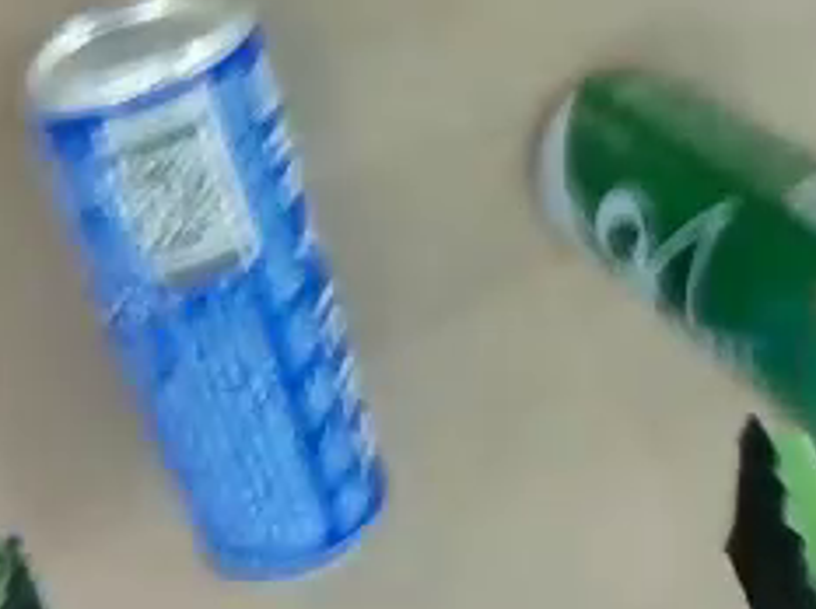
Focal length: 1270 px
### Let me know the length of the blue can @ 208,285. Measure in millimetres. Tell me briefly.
Approximately 143mm.

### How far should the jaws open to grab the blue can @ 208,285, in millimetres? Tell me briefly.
It measures about 51mm.

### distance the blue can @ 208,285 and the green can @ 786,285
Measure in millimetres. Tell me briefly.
It's about 119mm.

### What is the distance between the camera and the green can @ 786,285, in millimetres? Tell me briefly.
About 240mm.

